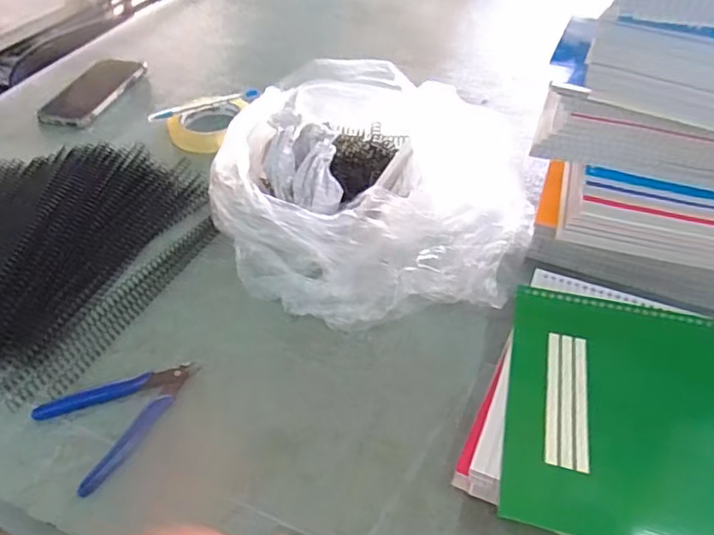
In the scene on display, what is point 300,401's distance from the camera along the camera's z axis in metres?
0.45

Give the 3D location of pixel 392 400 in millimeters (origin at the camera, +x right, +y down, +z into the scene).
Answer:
(27, 104, 453)

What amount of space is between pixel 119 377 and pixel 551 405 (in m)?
0.33

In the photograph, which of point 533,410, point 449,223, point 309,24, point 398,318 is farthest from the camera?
point 309,24

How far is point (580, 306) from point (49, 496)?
0.42 metres

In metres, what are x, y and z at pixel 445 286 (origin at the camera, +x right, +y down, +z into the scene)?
(0.075, 0.016, 0.495)

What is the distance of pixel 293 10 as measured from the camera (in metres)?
1.07

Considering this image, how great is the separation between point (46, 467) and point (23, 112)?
24.01 inches

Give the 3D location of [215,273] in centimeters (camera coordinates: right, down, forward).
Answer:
(-13.9, 0.6, 55.4)

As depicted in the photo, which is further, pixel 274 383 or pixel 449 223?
pixel 449 223

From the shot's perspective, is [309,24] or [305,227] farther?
[309,24]

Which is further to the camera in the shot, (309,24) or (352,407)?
(309,24)

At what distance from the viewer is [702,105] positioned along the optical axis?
0.44 meters

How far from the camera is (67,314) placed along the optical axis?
0.50 m

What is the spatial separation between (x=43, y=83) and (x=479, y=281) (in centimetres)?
74.1

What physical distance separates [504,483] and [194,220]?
1.338ft

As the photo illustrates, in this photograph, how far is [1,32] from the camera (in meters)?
1.36

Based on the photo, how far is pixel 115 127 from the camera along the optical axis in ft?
2.47

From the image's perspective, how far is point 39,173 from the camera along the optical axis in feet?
2.03

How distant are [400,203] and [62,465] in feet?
1.13

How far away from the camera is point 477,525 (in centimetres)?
38.4

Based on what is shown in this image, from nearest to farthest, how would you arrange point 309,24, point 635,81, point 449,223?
point 635,81, point 449,223, point 309,24

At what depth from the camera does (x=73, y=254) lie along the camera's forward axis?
1.772ft
